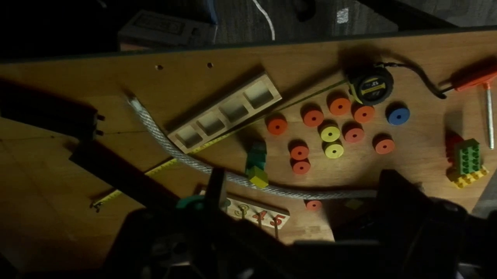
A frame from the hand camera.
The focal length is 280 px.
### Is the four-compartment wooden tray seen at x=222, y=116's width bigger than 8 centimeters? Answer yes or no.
No

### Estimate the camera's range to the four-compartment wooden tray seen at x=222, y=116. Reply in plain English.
In this image, the depth of the four-compartment wooden tray seen at x=222, y=116 is roughly 49.9 centimeters.

